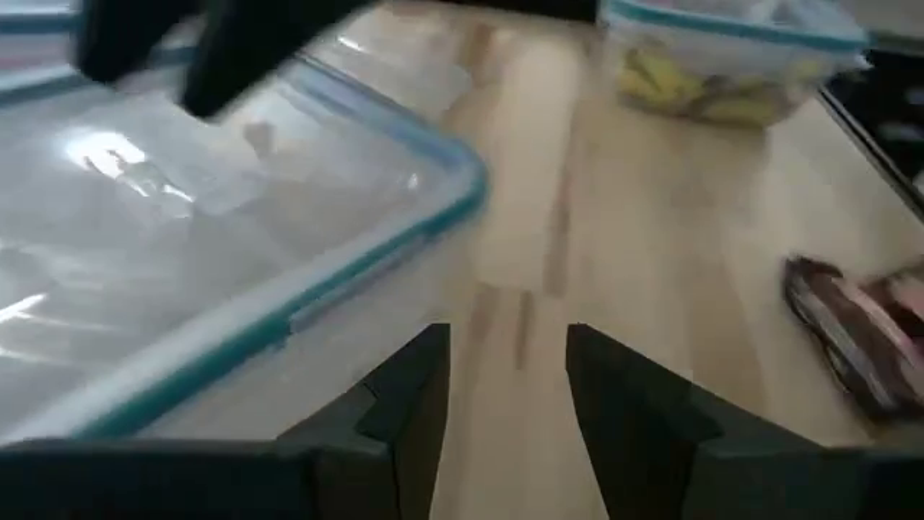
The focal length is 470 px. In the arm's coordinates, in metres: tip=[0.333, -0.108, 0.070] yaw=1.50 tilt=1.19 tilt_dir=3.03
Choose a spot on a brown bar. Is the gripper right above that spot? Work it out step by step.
Brown bar: at (852, 340)
Spot straight below the gripper: (472, 484)
Error right in the picture ≈ 0.161 m
Error up in the picture ≈ 0.058 m
Picture right, in the arm's axes = (cos(yaw), sin(yaw)) = (cos(1.50), sin(1.50)) = (0.071, 0.997)
Picture up, in the arm's axes = (-sin(yaw), cos(yaw)) = (-0.997, 0.071)
Move = error right * picture right + error up * picture up = 0.161 * (0.071, 0.997) + 0.058 * (-0.997, 0.071) = (-0.046, 0.165) m
New position = tip + move = (0.333, -0.108) + (-0.046, 0.165) = (0.287, 0.057) m
Length of the move = sqrt((-0.046)^2 + 0.165^2) = 0.171 m
Lined up (within 0.02 m)? 0.171 >= 0.02, so no
